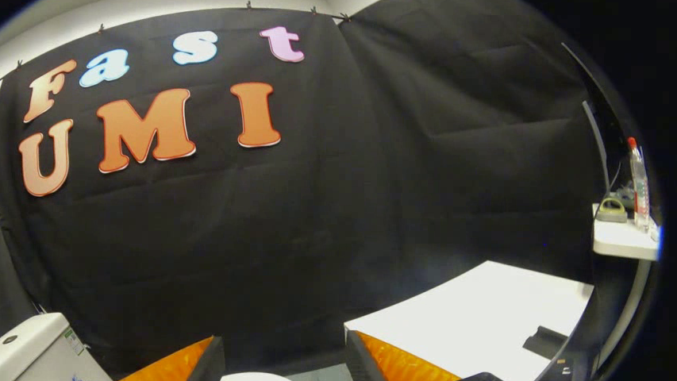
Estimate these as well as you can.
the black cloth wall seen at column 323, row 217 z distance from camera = 43.9 in
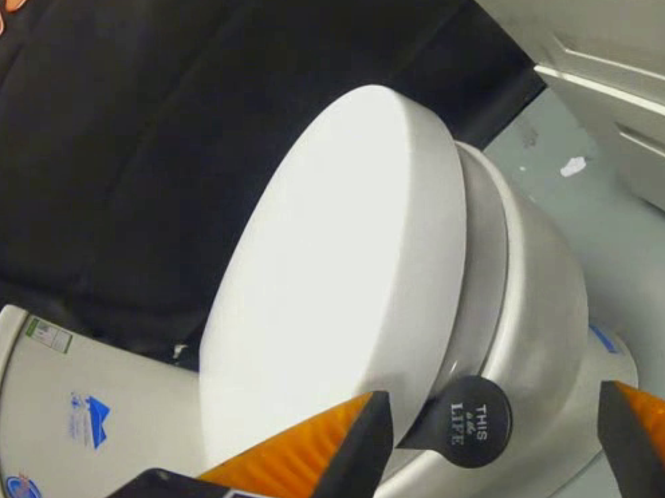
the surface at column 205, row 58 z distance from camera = 30.3 in
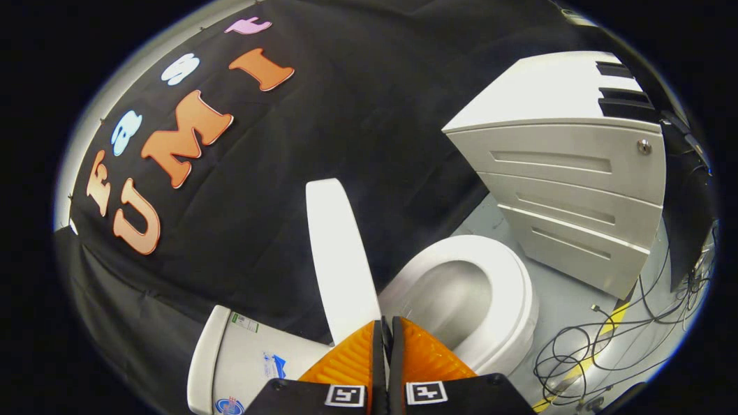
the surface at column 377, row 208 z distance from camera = 41.2 in
